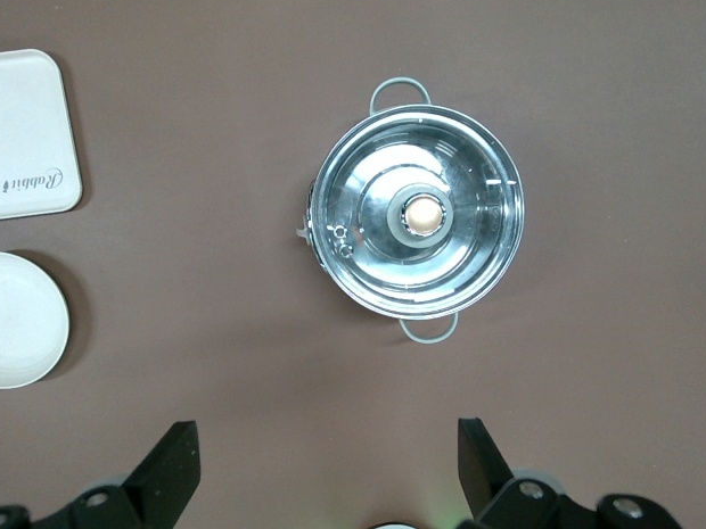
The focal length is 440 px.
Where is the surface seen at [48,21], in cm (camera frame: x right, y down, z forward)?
(-41.9, -33.5, 60.8)

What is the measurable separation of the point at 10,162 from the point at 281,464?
58.8 centimetres

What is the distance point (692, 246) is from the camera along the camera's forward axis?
0.63 m

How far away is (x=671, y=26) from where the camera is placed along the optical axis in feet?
1.97

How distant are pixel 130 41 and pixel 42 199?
255 millimetres

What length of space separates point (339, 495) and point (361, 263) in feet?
1.23

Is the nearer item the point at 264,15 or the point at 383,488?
the point at 264,15

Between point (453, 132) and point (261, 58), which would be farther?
point (261, 58)

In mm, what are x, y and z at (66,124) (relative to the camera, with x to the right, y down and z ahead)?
(-401, -196, 618)

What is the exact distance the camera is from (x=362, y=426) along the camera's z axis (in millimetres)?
665

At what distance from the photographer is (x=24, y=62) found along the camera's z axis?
0.61m

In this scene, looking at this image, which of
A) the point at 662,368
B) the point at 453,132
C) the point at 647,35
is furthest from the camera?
the point at 662,368

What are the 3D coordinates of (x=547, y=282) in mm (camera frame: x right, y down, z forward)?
(284, 27, 639)

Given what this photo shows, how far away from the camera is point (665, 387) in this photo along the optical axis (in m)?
0.65

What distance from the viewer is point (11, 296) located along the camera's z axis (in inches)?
25.16

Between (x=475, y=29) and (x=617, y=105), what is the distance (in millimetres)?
227

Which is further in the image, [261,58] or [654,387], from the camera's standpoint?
[654,387]

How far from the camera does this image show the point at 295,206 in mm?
632

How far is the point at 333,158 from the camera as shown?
50.9 centimetres

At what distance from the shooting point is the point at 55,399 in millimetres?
666

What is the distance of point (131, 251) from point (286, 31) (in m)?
0.38

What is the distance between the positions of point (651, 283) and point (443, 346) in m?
0.32

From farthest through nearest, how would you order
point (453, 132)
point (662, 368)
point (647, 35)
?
1. point (662, 368)
2. point (647, 35)
3. point (453, 132)
